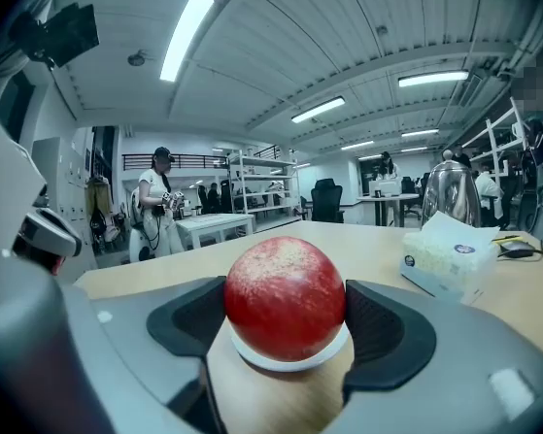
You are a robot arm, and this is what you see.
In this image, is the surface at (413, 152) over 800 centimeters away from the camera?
no
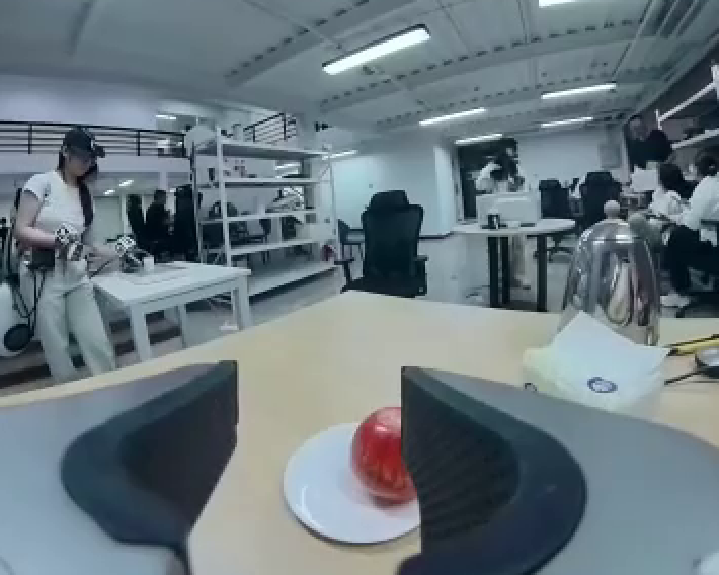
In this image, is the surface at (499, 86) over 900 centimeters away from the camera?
no
